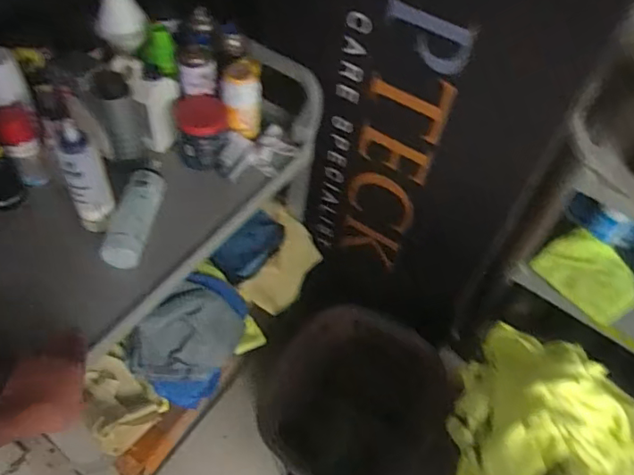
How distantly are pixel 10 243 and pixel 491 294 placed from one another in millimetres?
1197

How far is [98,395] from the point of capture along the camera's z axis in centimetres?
99.7

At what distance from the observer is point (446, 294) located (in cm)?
133.1

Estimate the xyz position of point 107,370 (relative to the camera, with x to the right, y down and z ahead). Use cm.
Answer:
(-38.8, 24.7, 100.7)

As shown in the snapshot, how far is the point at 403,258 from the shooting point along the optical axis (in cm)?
133.3

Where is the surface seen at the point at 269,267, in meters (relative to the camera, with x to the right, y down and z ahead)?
(-0.104, 0.065, 1.185)

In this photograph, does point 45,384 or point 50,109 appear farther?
point 50,109

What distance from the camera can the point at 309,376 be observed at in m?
1.519

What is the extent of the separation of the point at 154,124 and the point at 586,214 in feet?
3.552

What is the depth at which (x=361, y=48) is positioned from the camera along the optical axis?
1005 millimetres

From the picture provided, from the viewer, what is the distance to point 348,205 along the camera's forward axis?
127.0cm

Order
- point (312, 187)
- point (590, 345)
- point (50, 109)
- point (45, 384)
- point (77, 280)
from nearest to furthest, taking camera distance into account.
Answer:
1. point (45, 384)
2. point (77, 280)
3. point (50, 109)
4. point (312, 187)
5. point (590, 345)

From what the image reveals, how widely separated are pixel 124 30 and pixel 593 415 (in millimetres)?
1196

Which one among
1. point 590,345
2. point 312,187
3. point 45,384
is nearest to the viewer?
point 45,384

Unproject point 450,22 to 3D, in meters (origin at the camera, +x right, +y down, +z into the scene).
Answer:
(0.209, -0.336, 0.849)

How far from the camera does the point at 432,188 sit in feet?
3.770

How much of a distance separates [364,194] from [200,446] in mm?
879

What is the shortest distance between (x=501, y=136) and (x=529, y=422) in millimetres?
567

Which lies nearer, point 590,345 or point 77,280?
point 77,280

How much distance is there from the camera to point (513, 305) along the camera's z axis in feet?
5.243

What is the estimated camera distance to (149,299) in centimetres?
86.7

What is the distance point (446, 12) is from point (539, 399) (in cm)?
76.8

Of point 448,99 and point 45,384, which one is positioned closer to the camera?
point 45,384
